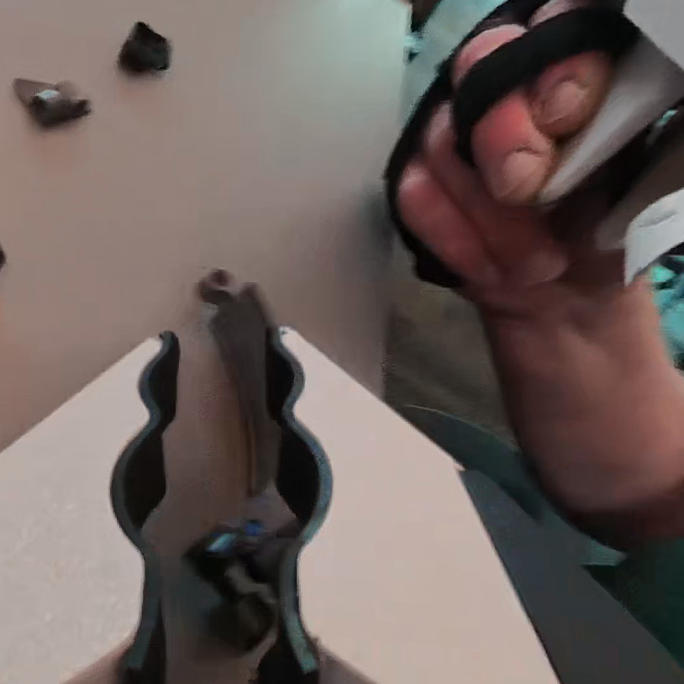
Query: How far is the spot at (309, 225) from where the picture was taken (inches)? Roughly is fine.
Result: Roughly 10 inches.
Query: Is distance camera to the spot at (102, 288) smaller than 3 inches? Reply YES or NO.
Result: NO.
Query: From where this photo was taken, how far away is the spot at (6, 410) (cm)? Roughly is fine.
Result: Roughly 14 centimeters.
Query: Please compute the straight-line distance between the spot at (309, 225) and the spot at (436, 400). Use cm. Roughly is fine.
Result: Roughly 133 centimeters.
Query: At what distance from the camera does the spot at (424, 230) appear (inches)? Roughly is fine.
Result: Roughly 10 inches.
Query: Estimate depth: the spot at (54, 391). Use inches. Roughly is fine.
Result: Roughly 6 inches.
